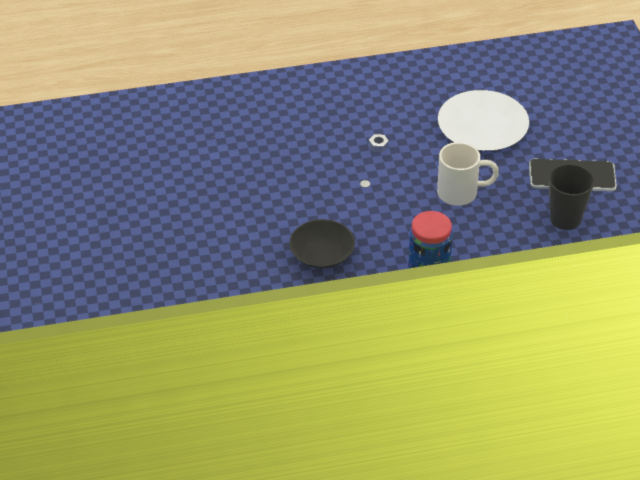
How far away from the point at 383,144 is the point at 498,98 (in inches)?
10.51

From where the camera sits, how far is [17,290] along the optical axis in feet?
8.725

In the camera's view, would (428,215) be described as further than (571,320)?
Yes

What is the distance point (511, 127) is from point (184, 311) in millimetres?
1207

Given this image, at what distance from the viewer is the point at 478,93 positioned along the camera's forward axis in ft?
9.812

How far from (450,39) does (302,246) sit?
6.618ft

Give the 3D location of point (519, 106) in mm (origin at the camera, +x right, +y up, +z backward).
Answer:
(390, 261, -2961)

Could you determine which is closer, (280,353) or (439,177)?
(280,353)

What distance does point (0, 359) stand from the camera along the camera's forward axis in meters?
1.885

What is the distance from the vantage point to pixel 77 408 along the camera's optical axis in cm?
198.2

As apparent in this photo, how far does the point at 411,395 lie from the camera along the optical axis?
6.910 ft

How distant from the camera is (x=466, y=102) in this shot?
9.778ft

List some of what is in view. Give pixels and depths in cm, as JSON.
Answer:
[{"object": "bowl", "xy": [322, 243], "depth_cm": 272.5}, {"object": "nut", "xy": [378, 140], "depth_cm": 291.2}]

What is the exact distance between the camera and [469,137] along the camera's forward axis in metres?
2.919

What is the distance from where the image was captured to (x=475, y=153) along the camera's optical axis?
2.773m

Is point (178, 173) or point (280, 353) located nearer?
point (280, 353)

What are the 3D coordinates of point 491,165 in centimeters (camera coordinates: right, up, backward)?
(31.3, 13.6, -276.3)

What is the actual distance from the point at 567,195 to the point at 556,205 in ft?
0.140
